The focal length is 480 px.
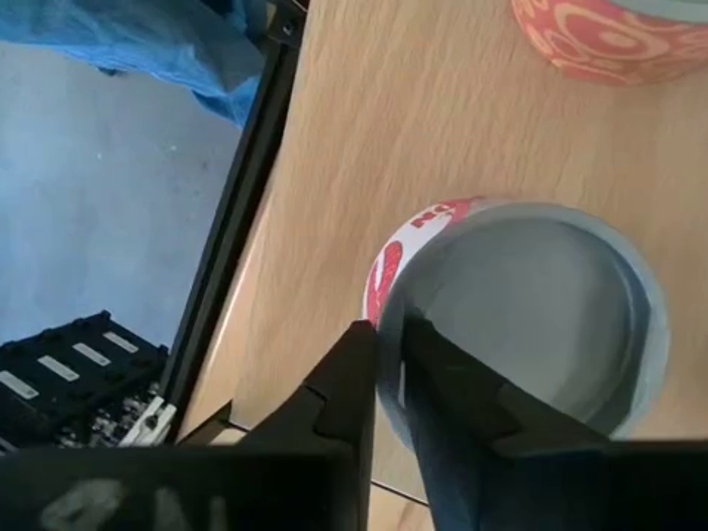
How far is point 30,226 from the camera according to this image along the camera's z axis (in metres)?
1.41

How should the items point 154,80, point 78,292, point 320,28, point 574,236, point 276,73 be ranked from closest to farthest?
1. point 574,236
2. point 320,28
3. point 276,73
4. point 154,80
5. point 78,292

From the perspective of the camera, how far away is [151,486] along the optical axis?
34mm

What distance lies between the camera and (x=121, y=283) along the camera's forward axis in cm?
133.6

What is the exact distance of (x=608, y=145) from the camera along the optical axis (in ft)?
0.39

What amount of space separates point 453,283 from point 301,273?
2.29 inches

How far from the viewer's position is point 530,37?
0.390 feet

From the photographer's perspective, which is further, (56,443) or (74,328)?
(74,328)

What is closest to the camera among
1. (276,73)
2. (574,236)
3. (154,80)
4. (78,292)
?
(574,236)

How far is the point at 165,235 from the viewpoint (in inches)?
49.58

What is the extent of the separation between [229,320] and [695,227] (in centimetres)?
27.9

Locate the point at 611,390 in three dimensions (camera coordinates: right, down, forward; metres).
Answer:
(0.060, 0.029, 0.111)

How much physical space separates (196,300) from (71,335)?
0.28 meters

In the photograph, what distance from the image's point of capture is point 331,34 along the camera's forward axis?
135mm

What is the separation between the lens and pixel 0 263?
1472 millimetres

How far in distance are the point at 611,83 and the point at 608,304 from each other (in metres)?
0.05

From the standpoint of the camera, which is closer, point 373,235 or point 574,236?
point 574,236

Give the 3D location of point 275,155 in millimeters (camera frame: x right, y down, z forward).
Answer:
(-51, -71, 305)

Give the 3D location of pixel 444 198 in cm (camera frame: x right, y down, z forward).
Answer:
(2.5, -1.9, 13.3)

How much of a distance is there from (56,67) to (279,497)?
5.133 ft

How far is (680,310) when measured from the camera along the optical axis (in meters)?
0.12

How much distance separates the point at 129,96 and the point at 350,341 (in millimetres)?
1343

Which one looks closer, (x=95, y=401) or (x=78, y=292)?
(x=95, y=401)
